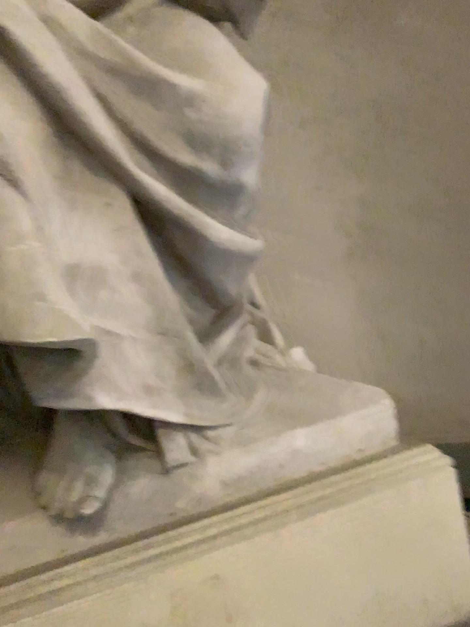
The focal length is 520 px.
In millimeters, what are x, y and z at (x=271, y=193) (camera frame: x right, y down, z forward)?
(165, -545, 2418)

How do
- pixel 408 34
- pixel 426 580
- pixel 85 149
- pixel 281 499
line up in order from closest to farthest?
pixel 85 149
pixel 281 499
pixel 426 580
pixel 408 34

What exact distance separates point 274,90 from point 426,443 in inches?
66.6

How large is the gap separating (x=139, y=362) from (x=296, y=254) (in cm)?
136

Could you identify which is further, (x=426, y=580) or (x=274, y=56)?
(x=274, y=56)

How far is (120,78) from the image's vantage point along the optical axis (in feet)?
3.89

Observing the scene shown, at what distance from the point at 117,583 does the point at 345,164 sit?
1.88 m

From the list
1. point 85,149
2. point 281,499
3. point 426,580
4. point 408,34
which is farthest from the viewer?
point 408,34

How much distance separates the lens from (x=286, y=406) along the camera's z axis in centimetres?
155

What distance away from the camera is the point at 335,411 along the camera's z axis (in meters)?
1.54

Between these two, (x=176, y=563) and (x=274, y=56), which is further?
(x=274, y=56)

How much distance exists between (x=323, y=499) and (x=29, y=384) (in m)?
0.84

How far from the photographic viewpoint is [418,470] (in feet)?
4.86

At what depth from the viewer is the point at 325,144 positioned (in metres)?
2.37

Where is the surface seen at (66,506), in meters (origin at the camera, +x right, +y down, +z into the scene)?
(-0.39, 0.45, 1.20)

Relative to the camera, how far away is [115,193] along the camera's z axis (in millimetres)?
1128

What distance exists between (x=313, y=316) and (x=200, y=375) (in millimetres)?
1158

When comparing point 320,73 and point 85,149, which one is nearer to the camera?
point 85,149

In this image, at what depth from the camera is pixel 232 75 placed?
124cm

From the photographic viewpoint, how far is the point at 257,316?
208 cm

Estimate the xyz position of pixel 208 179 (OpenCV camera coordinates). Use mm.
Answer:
(-68, -325, 1280)

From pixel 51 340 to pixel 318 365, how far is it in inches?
69.7

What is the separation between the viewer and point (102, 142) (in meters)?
1.04
